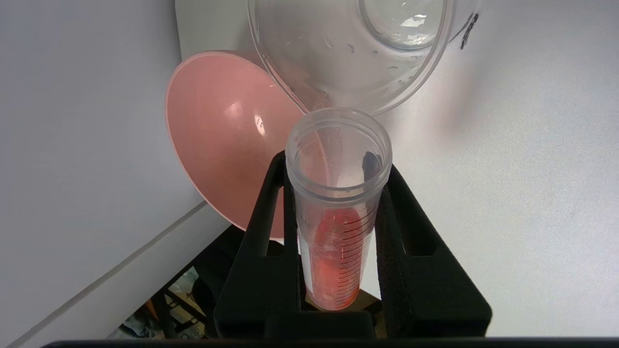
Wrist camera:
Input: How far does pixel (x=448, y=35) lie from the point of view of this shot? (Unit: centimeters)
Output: About 18.8 cm
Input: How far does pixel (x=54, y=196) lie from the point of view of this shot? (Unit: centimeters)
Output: About 25.9 cm
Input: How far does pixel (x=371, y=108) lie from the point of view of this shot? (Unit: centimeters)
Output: About 23.5 cm
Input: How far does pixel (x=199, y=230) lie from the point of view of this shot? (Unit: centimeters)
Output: About 46.6 cm
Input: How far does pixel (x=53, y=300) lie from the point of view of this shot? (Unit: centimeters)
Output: About 29.5 cm
